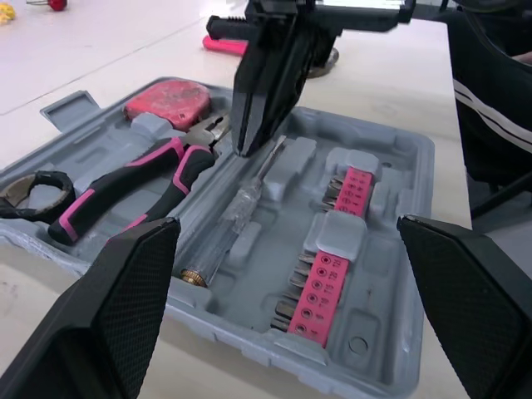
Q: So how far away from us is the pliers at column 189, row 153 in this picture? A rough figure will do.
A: 22 cm.
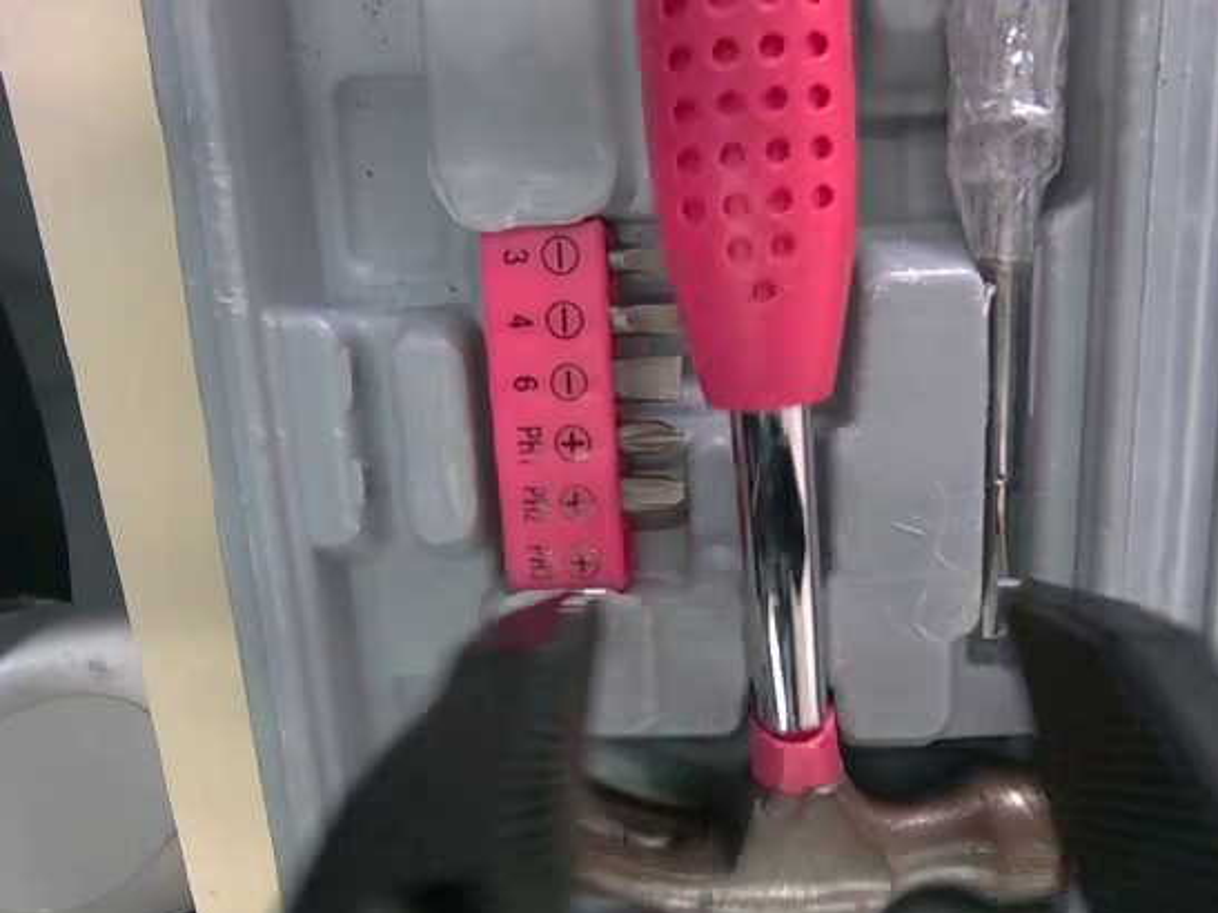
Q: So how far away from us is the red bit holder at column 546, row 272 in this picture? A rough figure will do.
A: 11 cm.
